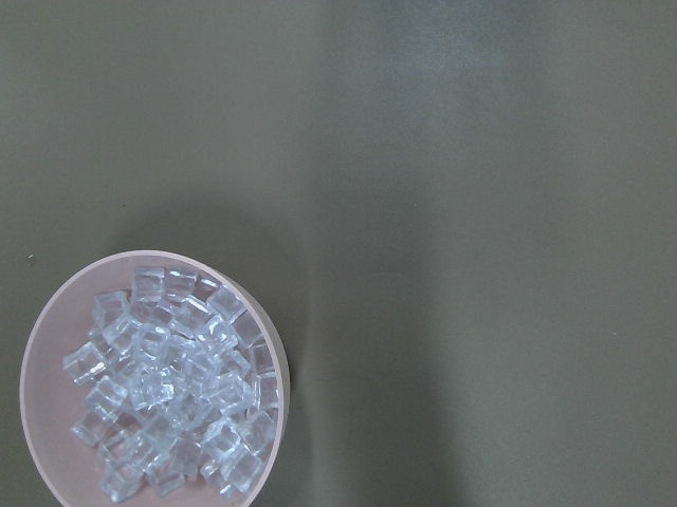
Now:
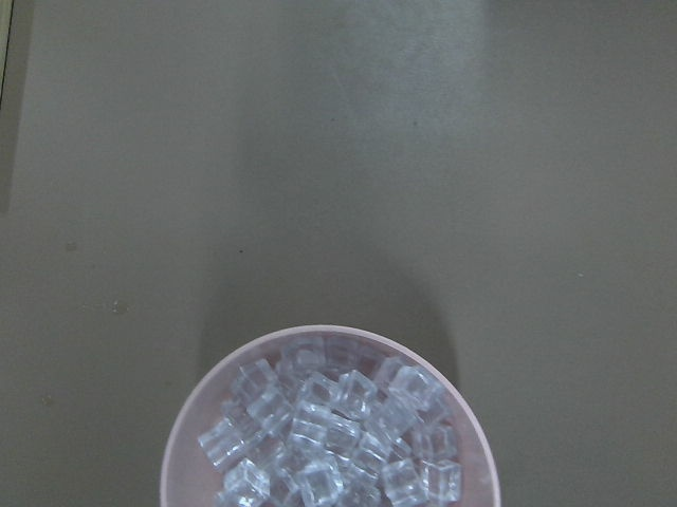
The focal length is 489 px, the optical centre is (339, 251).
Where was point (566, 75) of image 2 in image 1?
[397, 20]
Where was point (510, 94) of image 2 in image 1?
[347, 43]
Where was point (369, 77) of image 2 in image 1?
[225, 41]
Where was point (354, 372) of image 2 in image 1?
[189, 296]
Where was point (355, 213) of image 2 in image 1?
[217, 164]
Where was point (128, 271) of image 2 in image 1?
[36, 229]
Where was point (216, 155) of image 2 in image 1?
[102, 123]
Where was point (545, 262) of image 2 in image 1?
[381, 197]
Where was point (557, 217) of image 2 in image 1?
[392, 154]
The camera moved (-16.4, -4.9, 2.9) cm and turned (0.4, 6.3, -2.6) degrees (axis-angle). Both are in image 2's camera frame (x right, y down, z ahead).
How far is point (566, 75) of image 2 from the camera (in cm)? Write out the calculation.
In image 1: (397, 20)
Lens distortion: small
Corrected for the turn = (397, 20) rotated by (-0.4, -6.3, 2.6) degrees = (353, 28)
Shift in x = 353 − 566 = -213 px
Pixels from centre = 353 − 339 = 14 px
Depth = (focal length × move right − pixels from centre × move ahead) ÷ shift = (489 × (-16.4) − 14 × 2.9) ÷ (-213) = (-8019.6 − 40.6) ÷ (-213) = -8060.2 ÷ (-213) = 37.8 cm
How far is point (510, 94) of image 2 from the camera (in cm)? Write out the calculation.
In image 1: (347, 43)
Lens distortion: small
Corrected for the turn = (347, 43) rotated by (-0.4, -6.3, 2.6) degrees = (303, 46)
Shift in x = 303 − 510 = -207 px
Pixels from centre = 303 − 339 = -36 px
Depth = (focal length × move right − pixels from centre × move ahead) ÷ shift = (489 × (-16.4) − (-36) × 2.9) ÷ (-207) = (-8019.6 − (-104.4)) ÷ (-207) = -7915.2 ÷ (-207) = 38.2 cm
